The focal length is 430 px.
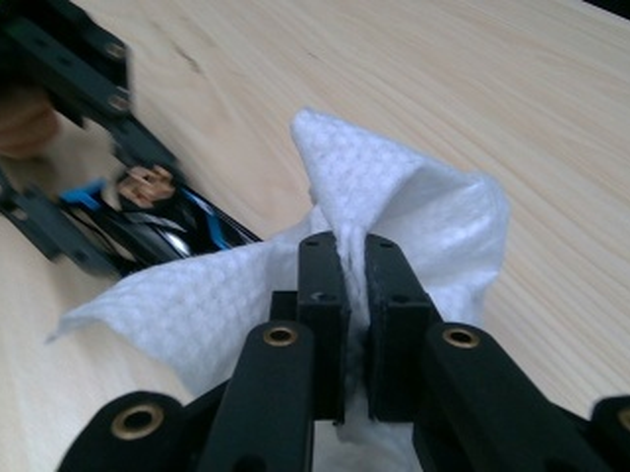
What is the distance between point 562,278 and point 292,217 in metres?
0.131

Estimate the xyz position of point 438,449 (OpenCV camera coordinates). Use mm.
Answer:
(19, 33, 66)

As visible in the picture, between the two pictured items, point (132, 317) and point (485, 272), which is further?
point (485, 272)

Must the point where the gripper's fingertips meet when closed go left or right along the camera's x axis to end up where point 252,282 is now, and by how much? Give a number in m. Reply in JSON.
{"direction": "left", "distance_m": 0.021}

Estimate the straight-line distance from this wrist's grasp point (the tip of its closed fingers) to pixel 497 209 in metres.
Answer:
0.051

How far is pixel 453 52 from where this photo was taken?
0.326 meters

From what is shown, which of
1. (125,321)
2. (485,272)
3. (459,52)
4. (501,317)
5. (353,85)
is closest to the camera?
(125,321)

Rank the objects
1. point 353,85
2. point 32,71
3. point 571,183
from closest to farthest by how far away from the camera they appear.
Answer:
point 32,71 < point 571,183 < point 353,85

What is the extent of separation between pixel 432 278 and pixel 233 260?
59 millimetres

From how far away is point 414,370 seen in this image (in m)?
0.075

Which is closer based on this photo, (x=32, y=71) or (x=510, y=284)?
(x=32, y=71)

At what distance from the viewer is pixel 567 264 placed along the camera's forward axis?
8.12 inches

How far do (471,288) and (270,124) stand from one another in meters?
0.182

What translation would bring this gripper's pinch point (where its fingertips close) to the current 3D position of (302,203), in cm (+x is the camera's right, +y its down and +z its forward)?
(-1.2, -2.4, 11.4)

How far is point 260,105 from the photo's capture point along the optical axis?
280mm

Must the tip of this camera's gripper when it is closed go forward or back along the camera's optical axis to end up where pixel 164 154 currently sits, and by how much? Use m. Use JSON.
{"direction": "forward", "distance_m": 0.046}

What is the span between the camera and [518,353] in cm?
17.9

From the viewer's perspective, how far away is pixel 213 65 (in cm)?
30.8

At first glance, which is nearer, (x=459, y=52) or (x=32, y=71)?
(x=32, y=71)

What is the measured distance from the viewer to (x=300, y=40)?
0.334 metres

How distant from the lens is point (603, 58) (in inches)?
12.77

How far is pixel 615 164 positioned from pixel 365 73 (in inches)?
6.53

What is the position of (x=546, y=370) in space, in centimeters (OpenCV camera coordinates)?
(9.3, 5.4, 17.4)

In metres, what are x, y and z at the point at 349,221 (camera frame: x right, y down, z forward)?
(0.008, -0.004, 0.107)

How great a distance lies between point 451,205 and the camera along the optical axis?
0.126 metres

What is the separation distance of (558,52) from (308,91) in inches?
7.79

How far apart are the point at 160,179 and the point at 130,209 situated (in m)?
0.015
